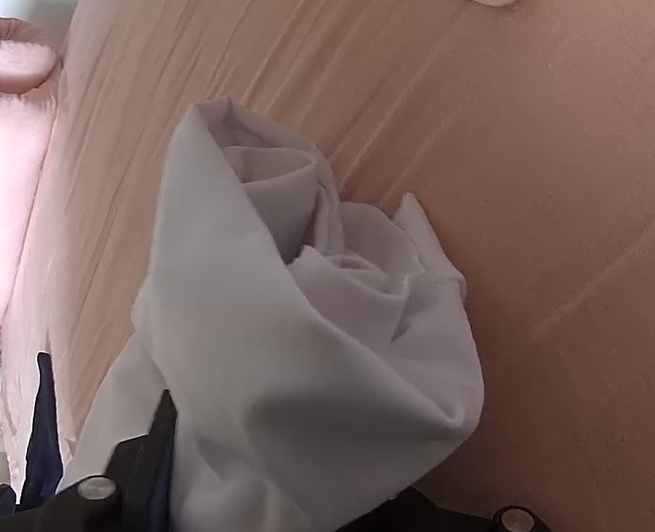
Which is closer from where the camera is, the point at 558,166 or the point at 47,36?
the point at 558,166

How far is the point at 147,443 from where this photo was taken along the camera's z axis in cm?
8.1

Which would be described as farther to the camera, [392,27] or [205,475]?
[392,27]

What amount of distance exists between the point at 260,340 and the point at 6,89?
3.280ft

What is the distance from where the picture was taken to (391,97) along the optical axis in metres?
0.122

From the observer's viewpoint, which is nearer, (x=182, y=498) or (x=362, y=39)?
(x=182, y=498)

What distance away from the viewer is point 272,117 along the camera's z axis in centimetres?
16.6

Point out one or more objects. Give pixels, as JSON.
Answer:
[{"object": "pink-sheeted bed", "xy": [645, 231]}]

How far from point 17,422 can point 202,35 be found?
2.937 ft

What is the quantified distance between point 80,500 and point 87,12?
95.9 centimetres

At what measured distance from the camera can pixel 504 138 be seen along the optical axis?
95mm

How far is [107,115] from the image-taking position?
38.6 centimetres

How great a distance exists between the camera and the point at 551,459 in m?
0.077

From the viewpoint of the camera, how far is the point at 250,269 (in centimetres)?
7.5

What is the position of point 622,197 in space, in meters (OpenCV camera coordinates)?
(0.058, -0.013, 0.073)

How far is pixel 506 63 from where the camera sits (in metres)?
0.095

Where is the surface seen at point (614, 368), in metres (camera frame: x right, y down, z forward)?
(0.055, 0.018, 0.071)
